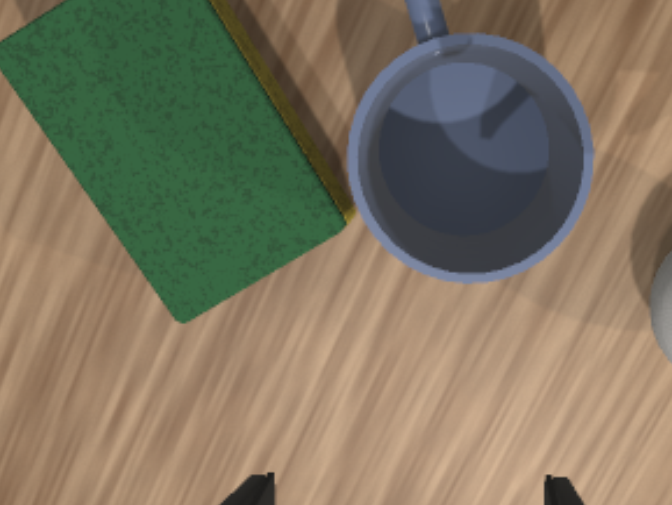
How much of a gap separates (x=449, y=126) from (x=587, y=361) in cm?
11.3

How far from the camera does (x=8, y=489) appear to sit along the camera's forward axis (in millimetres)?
361

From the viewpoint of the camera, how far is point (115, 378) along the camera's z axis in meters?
0.346

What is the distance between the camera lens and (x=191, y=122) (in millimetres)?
284

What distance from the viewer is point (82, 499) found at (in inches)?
14.06

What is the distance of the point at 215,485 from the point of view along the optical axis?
34.9cm

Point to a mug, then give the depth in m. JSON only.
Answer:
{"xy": [466, 145], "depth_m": 0.306}

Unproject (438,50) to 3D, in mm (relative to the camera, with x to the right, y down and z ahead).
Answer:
(30, -58, 230)

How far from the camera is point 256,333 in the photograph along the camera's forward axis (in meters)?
0.335

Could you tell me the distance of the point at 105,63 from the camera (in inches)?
11.20

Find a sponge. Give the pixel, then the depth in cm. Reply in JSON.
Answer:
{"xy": [175, 129], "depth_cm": 28.5}

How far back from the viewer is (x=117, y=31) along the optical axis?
0.282 meters

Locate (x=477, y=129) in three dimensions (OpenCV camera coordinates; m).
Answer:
(0.056, -0.048, 0.305)
